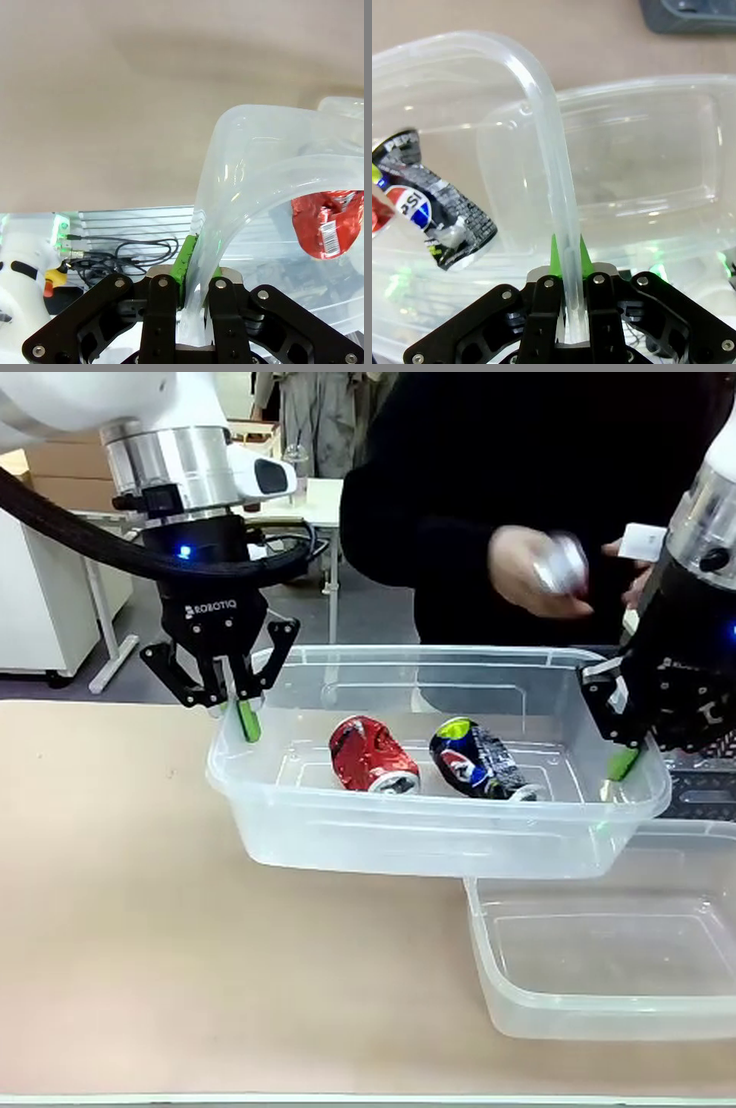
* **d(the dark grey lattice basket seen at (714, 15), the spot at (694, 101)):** 6.0 inches.
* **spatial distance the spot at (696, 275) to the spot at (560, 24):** 18.1 inches.
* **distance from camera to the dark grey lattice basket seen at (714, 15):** 7.8 inches.
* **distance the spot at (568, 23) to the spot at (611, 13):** 2.3 inches.
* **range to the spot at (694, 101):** 13.3 inches.
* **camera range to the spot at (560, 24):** 12.9 inches.
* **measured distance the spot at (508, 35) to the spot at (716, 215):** 15.9 inches.
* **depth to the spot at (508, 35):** 13.3 inches.
